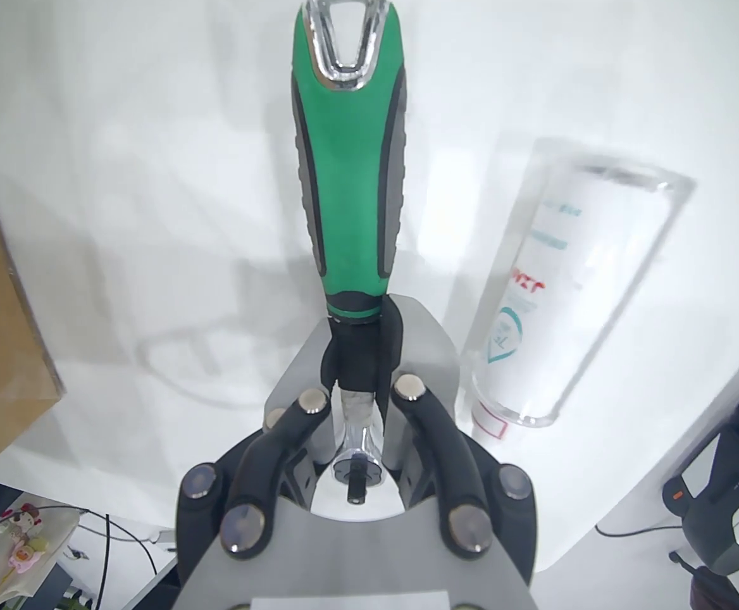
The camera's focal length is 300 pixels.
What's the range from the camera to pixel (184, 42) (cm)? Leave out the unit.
9.6
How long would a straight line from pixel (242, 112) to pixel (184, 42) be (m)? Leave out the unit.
0.028
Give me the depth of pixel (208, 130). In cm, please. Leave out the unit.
11.0
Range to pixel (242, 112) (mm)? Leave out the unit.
106
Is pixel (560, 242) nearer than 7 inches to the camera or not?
yes
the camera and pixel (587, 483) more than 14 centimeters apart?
yes
